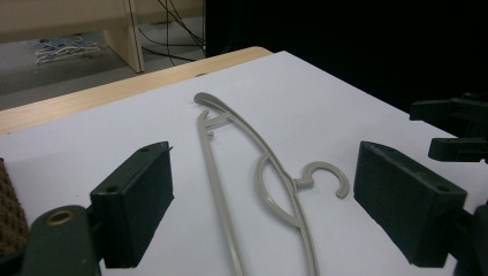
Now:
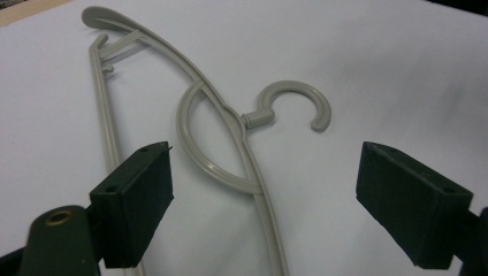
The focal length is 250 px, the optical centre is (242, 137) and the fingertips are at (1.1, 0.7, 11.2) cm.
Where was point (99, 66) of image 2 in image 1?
[205, 130]
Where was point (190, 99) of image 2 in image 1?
[262, 163]
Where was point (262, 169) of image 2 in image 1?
[306, 214]
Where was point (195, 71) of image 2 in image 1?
[265, 145]
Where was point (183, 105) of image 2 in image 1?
[259, 166]
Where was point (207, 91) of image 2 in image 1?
[273, 160]
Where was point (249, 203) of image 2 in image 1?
[297, 233]
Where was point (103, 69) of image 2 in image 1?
[208, 134]
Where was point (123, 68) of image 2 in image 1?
[217, 134]
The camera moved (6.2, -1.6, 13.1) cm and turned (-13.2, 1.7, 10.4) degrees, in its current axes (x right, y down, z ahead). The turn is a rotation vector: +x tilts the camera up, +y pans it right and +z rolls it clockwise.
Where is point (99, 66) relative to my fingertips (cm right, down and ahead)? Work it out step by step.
Match in image 1: (205, 130)
Lens distortion: small
Without the rotation = (205, 130) rotated by (13.2, -1.7, -10.4) degrees = (190, 79)
Shift in x = 190 - 99 = 91 px
Pixels from centre = 190 - 242 = -52 px
Depth = (focal length * move right - pixels from centre * move ahead) / shift = (250 * 6.2 - (-52) * 13.1) / 91 = (1550 - (-681.2)) / 91 = 2231.2 / 91 = 24.5 cm
Right of the camera ≈ -14.2 cm
Down from the camera ≈ -7.1 cm
Offset = (right, down, depth) - fingertips = (-14.2, -7.1, 24.5) - (1.1, 0.7, 11.2) = (-15.3, -7.8, 13.3) cm
Between the fingers? no
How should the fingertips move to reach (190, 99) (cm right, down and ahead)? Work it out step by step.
Match in image 1: (262, 163)
Lens distortion: small
Without the rotation = (262, 163) rotated by (13.2, -1.7, -10.4) degrees = (254, 102)
Shift in x = 254 - 190 = 64 px
Pixels from centre = 254 - 242 = 12 px
Depth = (focal length * move right - pixels from centre * move ahead) / shift = (250 * 6.2 - 12 * 13.1) / 64 = (1550 - 157.2) / 64 = 1392.8 / 64 = 21.8 cm
Right of the camera = (x - centre x) * depth / focal length = (190 - 242) * 21.8 / 250 = -4.5 cm
Down from the camera = (y - centre y) * depth / focal length = (99 - 137) * 21.8 / 250 = -3.3 cm
Offset = (right, down, depth) - fingertips = (-4.5, -3.3, 21.8) - (1.1, 0.7, 11.2) = (-5.6, -4.0, 10.6) cm
Between the fingers? no
